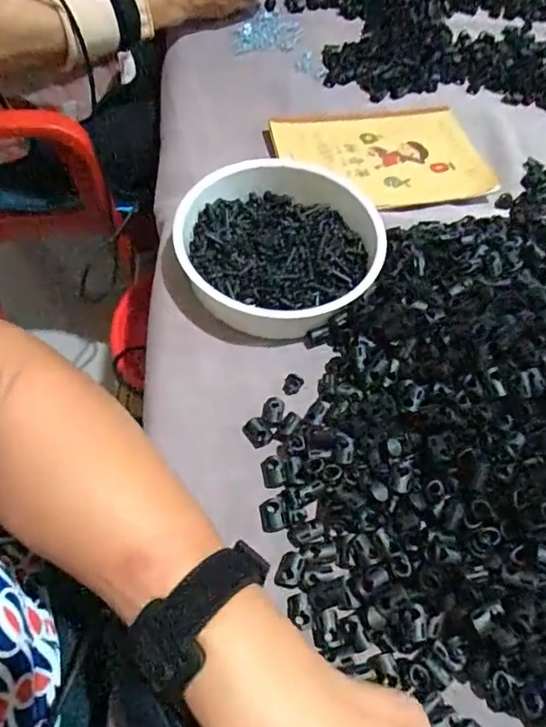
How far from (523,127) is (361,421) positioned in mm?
449

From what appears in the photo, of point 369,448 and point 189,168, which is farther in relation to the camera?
point 189,168

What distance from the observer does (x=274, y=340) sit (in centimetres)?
41.0

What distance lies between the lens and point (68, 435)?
250 mm

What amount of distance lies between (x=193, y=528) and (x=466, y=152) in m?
0.477

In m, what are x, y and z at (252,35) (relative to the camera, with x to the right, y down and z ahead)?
(-0.025, -0.403, 0.639)

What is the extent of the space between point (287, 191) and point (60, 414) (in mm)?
301

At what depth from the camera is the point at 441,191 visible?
51.5cm

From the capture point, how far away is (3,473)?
0.788 ft

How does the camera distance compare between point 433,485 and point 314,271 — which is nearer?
point 433,485

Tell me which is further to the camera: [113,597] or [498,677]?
[498,677]

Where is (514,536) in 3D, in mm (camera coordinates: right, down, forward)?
(142, 102, 309)

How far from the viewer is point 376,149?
540mm

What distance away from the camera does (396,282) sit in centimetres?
40.2

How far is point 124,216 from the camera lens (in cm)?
75.5

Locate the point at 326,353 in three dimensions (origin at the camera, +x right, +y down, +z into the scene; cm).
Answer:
(4.1, -0.8, 40.3)

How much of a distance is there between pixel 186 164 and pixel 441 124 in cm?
27.8

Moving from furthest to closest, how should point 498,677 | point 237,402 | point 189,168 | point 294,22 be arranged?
1. point 294,22
2. point 189,168
3. point 237,402
4. point 498,677

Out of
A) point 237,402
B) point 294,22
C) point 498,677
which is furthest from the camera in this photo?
point 294,22

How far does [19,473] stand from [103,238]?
0.637 m

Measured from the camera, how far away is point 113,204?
734 mm

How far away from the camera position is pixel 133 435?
0.279 metres

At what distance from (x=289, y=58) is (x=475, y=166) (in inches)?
10.67
